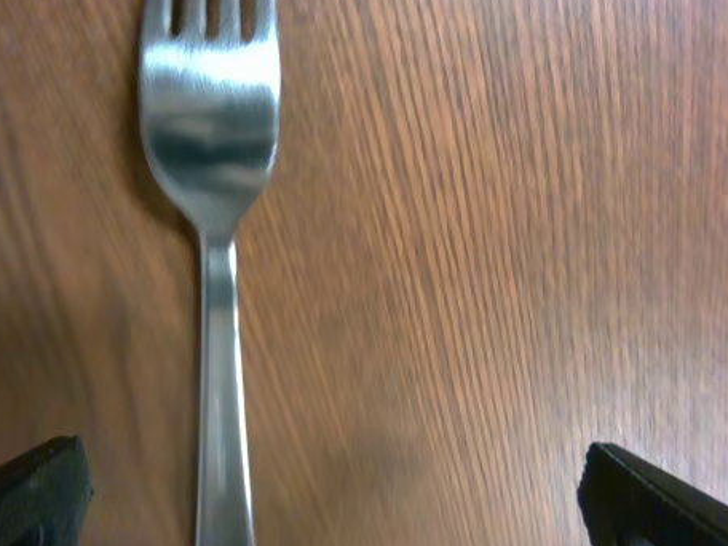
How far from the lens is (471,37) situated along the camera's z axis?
4.59 inches

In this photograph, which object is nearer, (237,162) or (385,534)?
(237,162)

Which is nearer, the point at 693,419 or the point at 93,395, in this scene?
the point at 93,395

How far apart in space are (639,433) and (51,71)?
18.6 centimetres

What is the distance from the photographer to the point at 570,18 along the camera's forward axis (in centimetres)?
11.9

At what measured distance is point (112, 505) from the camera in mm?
143

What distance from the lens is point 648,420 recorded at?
0.536 ft

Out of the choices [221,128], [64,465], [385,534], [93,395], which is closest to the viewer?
[64,465]

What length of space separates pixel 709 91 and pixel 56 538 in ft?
0.55

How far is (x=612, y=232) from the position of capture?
0.14 meters

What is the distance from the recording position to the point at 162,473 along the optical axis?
14.2cm

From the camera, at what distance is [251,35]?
108 mm

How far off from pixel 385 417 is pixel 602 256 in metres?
0.07

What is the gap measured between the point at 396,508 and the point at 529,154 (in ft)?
0.36

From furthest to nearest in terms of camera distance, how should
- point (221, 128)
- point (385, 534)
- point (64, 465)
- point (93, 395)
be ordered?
1. point (385, 534)
2. point (93, 395)
3. point (221, 128)
4. point (64, 465)

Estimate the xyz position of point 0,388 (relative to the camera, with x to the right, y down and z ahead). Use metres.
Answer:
(-0.093, 0.030, 0.126)

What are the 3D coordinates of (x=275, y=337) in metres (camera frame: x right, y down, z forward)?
(-0.023, 0.017, 0.134)

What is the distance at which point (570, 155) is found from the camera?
0.426 ft

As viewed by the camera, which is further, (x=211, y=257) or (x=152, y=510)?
(x=152, y=510)

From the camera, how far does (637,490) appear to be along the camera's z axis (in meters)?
0.08

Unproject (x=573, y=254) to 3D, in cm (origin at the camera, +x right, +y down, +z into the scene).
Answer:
(5.5, -0.5, 13.9)

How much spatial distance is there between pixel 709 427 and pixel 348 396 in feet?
0.38

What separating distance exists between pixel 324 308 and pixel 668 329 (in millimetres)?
99
